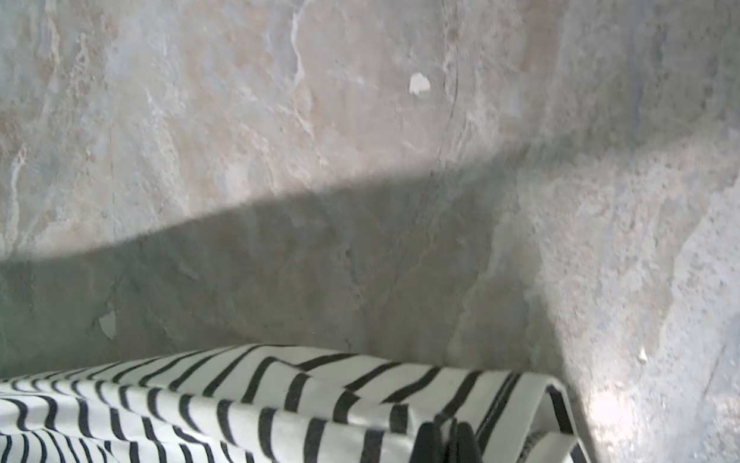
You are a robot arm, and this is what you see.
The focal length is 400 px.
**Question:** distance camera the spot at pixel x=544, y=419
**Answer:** It's roughly 0.150 metres from the lens.

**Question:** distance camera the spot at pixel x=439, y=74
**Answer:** It's roughly 0.147 metres from the lens.

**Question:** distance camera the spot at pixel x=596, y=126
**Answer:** It's roughly 0.124 metres from the lens.

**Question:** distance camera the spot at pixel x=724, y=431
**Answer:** It's roughly 0.124 metres from the lens.

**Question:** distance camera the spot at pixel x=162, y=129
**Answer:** It's roughly 0.225 metres from the lens.

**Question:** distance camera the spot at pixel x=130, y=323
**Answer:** It's roughly 0.275 metres from the lens.

